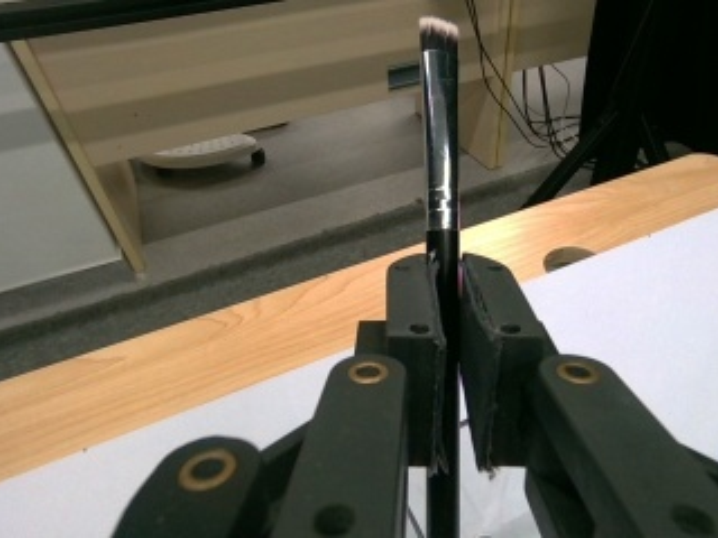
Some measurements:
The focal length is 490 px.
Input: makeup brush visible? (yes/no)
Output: Yes.
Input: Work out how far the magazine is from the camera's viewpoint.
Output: Not in this picture.
